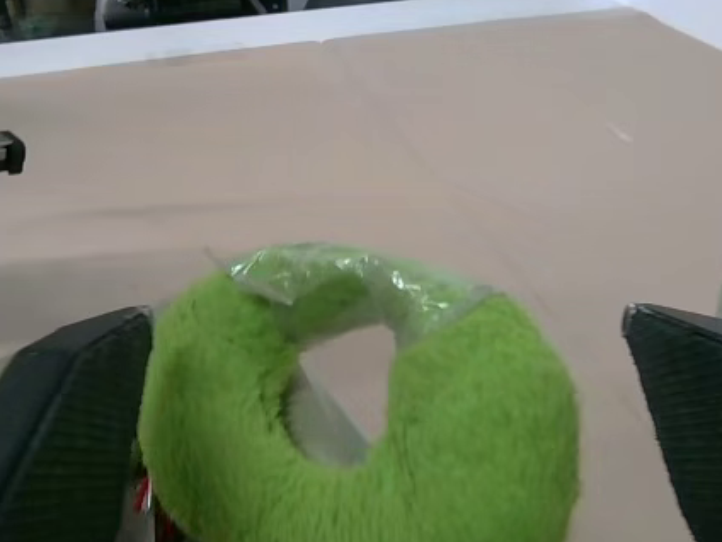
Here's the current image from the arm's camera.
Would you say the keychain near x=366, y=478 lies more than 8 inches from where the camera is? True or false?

False

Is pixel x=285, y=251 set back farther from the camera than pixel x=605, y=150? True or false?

False

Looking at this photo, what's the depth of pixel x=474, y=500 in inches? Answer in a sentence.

The distance between the camera and pixel x=474, y=500 comes out to 3.6 inches.

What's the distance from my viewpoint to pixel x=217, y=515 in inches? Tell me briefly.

Measured from the camera, pixel x=217, y=515 is 3.9 inches away.

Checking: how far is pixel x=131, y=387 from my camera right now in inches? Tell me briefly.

From the lens, pixel x=131, y=387 is about 3.4 inches away.

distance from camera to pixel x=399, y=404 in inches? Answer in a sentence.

From the look of it, pixel x=399, y=404 is 3.6 inches from the camera.

